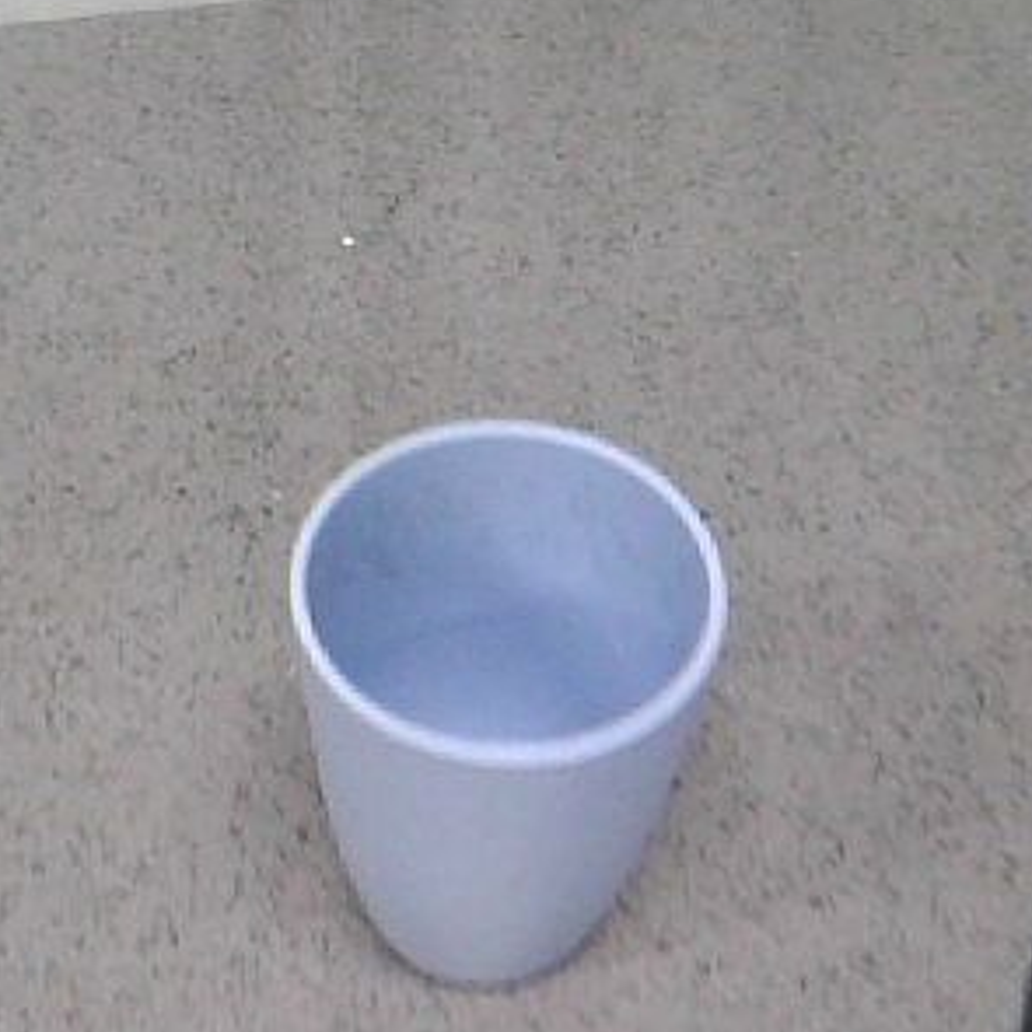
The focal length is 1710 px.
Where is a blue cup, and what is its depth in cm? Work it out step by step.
Pixel: (509, 694)
Endpoints: (479, 422), (568, 957)
Apparent span = √((568 - 479)² + (957 - 422)²) = 542 px
Real span ≈ 11.3 cm
Distance = focal length · real span / apparent span = 1710 · 11.3 / 542 = 35.7 cm
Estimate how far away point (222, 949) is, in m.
0.375
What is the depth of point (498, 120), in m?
0.571
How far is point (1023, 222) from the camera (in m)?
0.541
